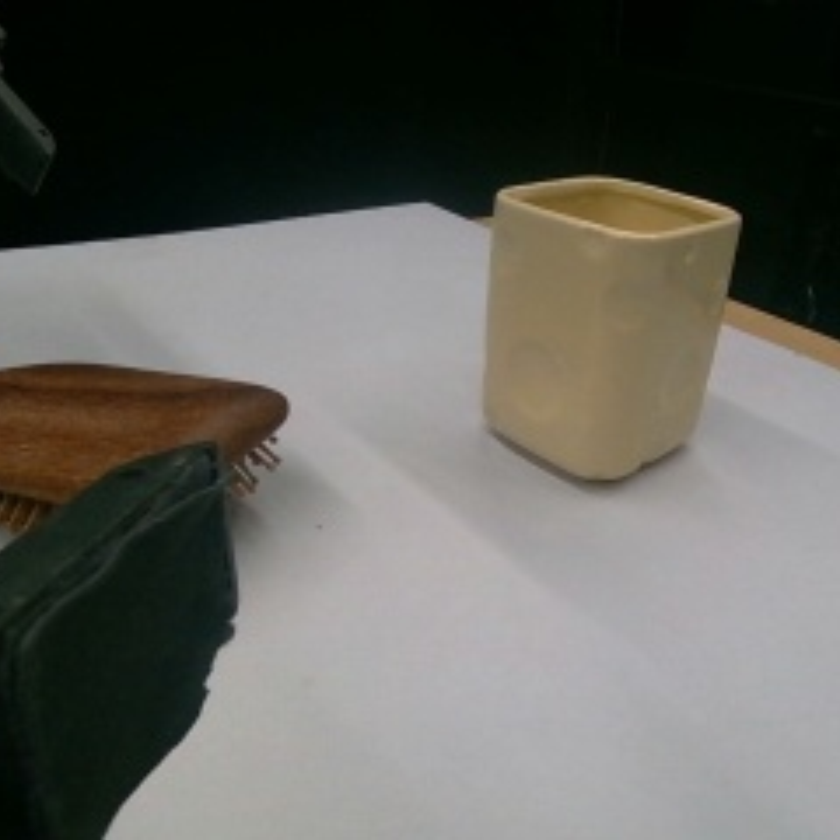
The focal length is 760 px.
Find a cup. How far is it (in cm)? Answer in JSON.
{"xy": [607, 323], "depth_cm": 28.0}
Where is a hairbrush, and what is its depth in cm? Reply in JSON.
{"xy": [82, 428], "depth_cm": 24.1}
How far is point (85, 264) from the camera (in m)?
0.495
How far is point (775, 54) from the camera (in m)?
1.427
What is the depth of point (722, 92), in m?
1.255
